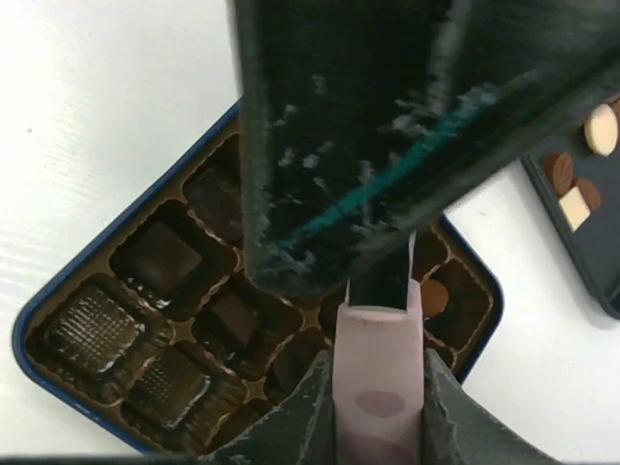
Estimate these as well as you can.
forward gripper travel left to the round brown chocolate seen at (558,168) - 25.3 centimetres
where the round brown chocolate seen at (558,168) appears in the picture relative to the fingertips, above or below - above
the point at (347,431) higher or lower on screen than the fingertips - lower
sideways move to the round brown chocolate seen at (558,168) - 13.2 centimetres to the right
